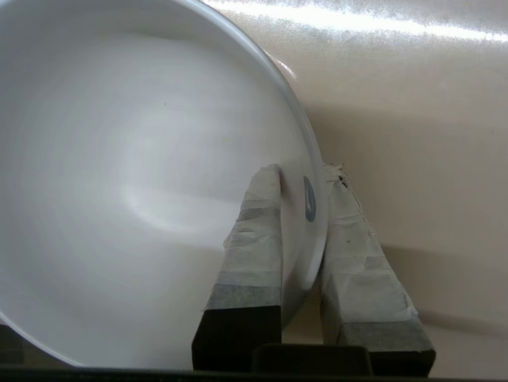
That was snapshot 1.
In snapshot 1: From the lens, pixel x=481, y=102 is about 13.5 cm away.
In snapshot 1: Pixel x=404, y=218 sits 15.5 cm from the camera.
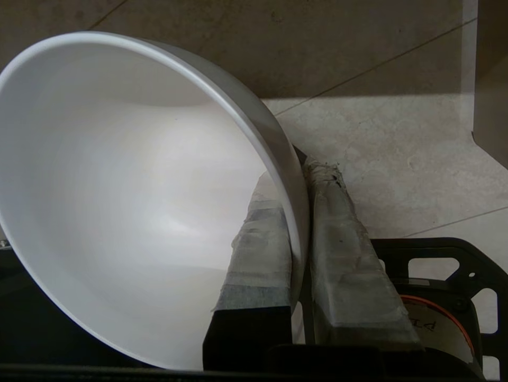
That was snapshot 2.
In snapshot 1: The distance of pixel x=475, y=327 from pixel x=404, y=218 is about 6.8 cm.
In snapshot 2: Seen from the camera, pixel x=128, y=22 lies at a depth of 71.0 cm.
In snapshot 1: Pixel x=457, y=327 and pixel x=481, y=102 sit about 10.9 cm from each other.
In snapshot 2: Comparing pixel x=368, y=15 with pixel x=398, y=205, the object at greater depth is pixel x=398, y=205.
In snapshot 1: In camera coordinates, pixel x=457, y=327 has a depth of 16.4 cm.
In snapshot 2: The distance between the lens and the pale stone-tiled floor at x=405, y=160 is 64.2 cm.
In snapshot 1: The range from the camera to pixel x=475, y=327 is 16.2 cm.
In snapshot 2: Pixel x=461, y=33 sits 54.3 cm from the camera.
